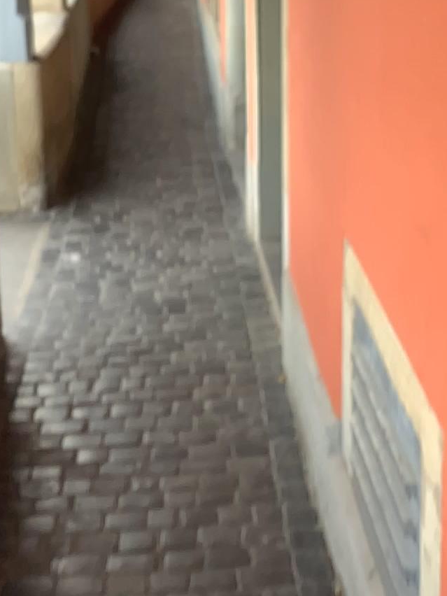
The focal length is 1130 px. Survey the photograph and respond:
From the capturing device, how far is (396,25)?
184 centimetres

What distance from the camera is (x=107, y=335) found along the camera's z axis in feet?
13.2

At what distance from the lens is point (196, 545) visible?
9.00ft

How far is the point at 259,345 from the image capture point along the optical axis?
12.8 feet

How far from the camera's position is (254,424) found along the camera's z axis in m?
3.34

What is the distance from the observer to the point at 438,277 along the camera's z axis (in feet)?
5.44
